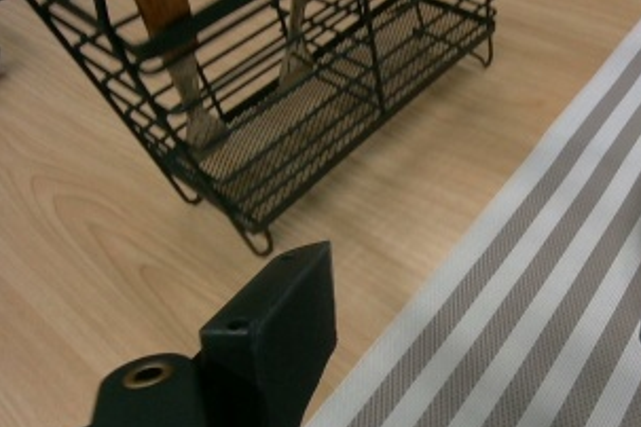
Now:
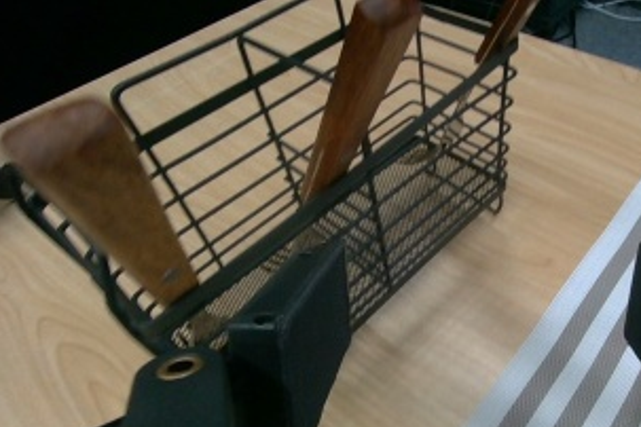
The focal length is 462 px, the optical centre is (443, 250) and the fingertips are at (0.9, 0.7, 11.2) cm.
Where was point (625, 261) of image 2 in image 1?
[614, 101]
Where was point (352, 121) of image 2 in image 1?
out of view
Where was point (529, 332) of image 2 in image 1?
[522, 162]
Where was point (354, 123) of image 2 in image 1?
out of view
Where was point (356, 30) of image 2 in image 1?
out of view
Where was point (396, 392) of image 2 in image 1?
[396, 214]
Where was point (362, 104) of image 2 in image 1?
out of view
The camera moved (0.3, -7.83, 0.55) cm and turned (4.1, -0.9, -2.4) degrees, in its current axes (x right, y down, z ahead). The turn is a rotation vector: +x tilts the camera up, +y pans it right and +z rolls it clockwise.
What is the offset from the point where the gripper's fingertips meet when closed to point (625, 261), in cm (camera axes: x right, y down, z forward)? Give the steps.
Match in image 1: (614, 101)
Lens distortion: small
Corrected for the turn = (614, 101) rotated by (-4.1, 0.9, 2.4) degrees = (624, 143)
Shift in y = 143 - 261 = -118 px
Pixels from centre = 143 - 250 = -107 px
Depth = (focal length × move down - pixels from centre × move ahead) / shift = (462 × (-7.83) - (-107) × 0.55) / (-118) = (-3617.46 - (-58.85)) / (-118) = -3558.61 / (-118) = 30.2 cm
Right of the camera = (x - centre x) × depth / focal length = (625 - 443) × 30.2 / 462 = 11.9 cm
Down from the camera = (y - centre y) × depth / focal length = (261 - 250) × 30.2 / 462 = 0.7 cm
Offset = (right, down, depth) - fingertips = (11.9, 0.7, 30.2) - (0.9, 0.7, 11.2) = (11.0, 0.0, 19.0) cm
Between the fingers? no
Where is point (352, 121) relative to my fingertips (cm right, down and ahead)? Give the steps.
Match in image 1: out of view, so can't triangulate
Depth ≈ 13.2 cm
Right of the camera = (x - centre x) × depth / focal length = (352 - 443) × 13.2 / 462 = -2.6 cm
Down from the camera = (y - centre y) × depth / focal length = (121 - 250) × 13.2 / 462 = -3.7 cm
Offset = (right, down, depth) - fingertips = (-2.6, -3.7, 13.2) - (0.9, 0.7, 11.2) = (-3.5, -4.4, 2.0) cm
Between the fingers? no
